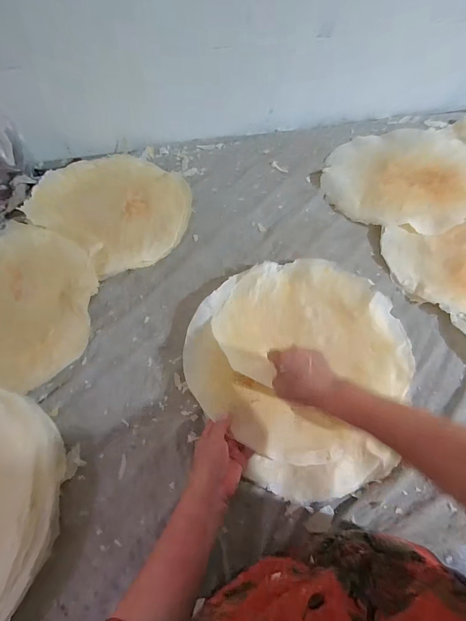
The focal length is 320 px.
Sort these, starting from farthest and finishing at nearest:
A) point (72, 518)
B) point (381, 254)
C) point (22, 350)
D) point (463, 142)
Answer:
1. point (463, 142)
2. point (381, 254)
3. point (22, 350)
4. point (72, 518)

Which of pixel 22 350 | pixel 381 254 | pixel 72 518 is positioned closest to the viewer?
pixel 72 518

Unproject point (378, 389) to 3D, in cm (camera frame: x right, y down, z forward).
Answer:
(26.4, 14.4, 58.3)

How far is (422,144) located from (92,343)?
951 mm

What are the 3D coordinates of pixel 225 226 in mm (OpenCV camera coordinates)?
(-17, -200, 768)

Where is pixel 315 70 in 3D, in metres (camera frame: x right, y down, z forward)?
(0.215, -0.624, 0.838)

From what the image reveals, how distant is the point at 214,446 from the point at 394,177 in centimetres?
77.0

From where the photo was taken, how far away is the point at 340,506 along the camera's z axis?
1.626 feet

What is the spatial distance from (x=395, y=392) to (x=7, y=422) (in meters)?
0.649

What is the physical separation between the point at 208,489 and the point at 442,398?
440mm

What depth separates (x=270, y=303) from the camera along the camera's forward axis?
2.108 ft

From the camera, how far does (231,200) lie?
2.645 ft

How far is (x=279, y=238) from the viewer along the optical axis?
72.8 centimetres

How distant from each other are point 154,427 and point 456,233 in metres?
0.754

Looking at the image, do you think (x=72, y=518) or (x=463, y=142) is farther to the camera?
(x=463, y=142)

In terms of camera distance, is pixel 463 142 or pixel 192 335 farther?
pixel 463 142

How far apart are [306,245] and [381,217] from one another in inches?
8.00

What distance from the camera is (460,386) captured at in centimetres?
58.0

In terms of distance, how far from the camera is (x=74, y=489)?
511 mm

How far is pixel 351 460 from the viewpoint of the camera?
1.716 feet

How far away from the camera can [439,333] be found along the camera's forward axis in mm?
630

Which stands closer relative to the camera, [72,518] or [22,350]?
[72,518]

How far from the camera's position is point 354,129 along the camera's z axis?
3.043 ft
